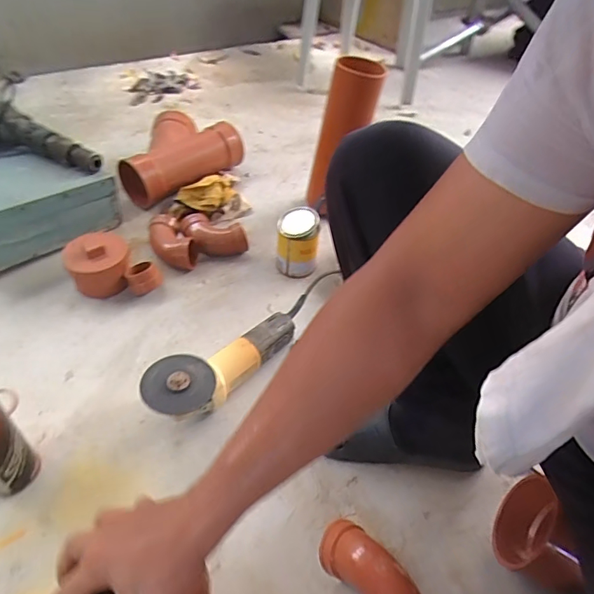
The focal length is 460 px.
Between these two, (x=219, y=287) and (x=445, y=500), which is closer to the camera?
(x=445, y=500)

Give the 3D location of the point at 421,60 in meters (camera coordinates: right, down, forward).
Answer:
(0.379, -0.719, 1.386)

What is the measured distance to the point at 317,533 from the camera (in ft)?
1.902

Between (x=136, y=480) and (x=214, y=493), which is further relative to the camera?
(x=136, y=480)

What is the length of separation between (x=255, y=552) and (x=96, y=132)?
1.144 metres

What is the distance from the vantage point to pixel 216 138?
3.385 ft

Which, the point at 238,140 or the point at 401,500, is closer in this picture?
the point at 401,500

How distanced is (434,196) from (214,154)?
2.688ft

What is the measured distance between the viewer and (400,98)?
1.334 m

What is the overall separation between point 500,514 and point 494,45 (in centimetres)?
155.7

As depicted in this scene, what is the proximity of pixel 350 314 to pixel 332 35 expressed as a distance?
143.8 cm

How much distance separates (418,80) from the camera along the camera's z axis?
136.3 cm

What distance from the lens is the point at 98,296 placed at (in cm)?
83.1

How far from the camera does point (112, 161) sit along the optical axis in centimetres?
112.1

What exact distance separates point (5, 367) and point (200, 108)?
2.960 feet

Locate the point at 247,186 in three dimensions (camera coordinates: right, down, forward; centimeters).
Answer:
(-11.6, -25.9, 106.8)

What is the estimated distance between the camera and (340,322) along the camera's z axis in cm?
34.3

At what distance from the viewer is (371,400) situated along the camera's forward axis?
1.159 feet

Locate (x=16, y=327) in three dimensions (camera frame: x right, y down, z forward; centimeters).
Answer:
(-47.2, 5.1, 76.8)

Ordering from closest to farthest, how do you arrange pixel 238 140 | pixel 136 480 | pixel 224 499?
1. pixel 224 499
2. pixel 136 480
3. pixel 238 140

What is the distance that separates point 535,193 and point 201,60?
55.12 inches

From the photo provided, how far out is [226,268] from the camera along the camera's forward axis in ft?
2.951

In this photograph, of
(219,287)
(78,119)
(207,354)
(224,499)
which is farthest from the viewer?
(78,119)
